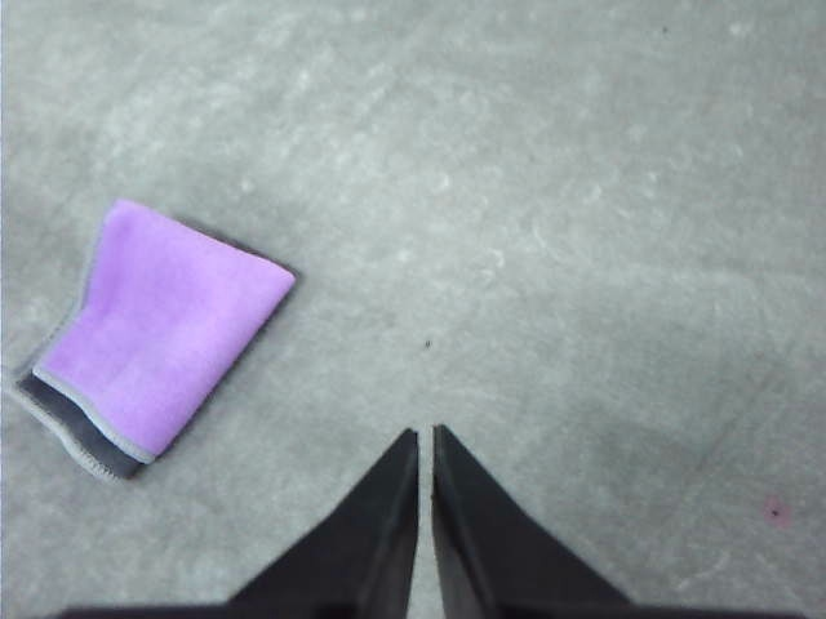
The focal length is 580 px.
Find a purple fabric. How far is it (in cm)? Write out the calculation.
Position in the image: (176, 299)
Opposite edges: (110, 438), (206, 236)
Size in the image = sqrt((206 - 110)^2 + (438 - 236)^2) = 224 px
Actual size: about 11.1 cm
Distance = focal length * actual size / size in the image = 580 * 11.1 / 224 = 28.7 cm
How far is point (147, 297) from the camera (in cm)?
32.1
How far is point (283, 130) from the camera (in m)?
0.392
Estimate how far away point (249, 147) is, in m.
0.391
